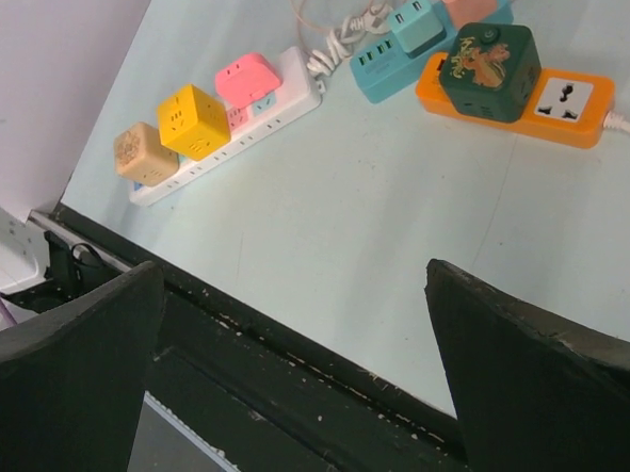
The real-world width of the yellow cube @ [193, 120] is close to 86 millimetres.
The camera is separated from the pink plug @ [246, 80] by 514 millimetres.
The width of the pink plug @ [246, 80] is 67 millimetres.
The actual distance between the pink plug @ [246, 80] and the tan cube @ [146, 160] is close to 155 millimetres.
